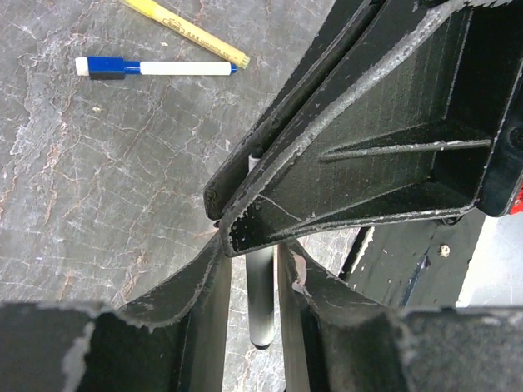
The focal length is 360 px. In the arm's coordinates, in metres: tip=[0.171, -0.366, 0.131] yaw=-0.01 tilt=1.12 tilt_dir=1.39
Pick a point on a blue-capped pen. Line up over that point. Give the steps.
Blue-capped pen: at (103, 67)
Spot straight below the gripper: (253, 238)
Gap right in the image ≈ -0.073 m
Gap up in the image ≈ 0.121 m
Image right, in the arm's axes = (cos(yaw), sin(yaw)) = (cos(-0.01), sin(-0.01)) = (1.000, -0.010)
Image up, in the arm's axes = (-sin(yaw), cos(yaw)) = (0.010, 1.000)
Move = gap right * image right + gap up * image up = -0.073 * (1.000, -0.010) + 0.121 * (0.010, 1.000) = (-0.072, 0.122) m
New position = tip + move = (0.171, -0.366) + (-0.072, 0.122) = (0.099, -0.244) m
Distance to move = sqrt((-0.072)^2 + 0.122^2) = 0.142 m
Lined up before the move (within 0.02 m)? 0.142 >= 0.02, so no
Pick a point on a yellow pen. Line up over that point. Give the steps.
Yellow pen: at (175, 23)
Spot straight below the gripper: (253, 238)
Gap right in the image ≈ -0.028 m
Gap up in the image ≈ 0.169 m
Image right, in the arm's axes = (cos(yaw), sin(yaw)) = (cos(-0.01), sin(-0.01)) = (1.000, -0.010)
Image up, in the arm's axes = (-sin(yaw), cos(yaw)) = (0.010, 1.000)
Move = gap right * image right + gap up * image up = -0.028 * (1.000, -0.010) + 0.169 * (0.010, 1.000) = (-0.026, 0.169) m
New position = tip + move = (0.171, -0.366) + (-0.026, 0.169) = (0.145, -0.197) m
Distance to move = sqrt((-0.026)^2 + 0.169^2) = 0.171 m
Lined up before the move (within 0.02 m)? 0.171 >= 0.02, so no
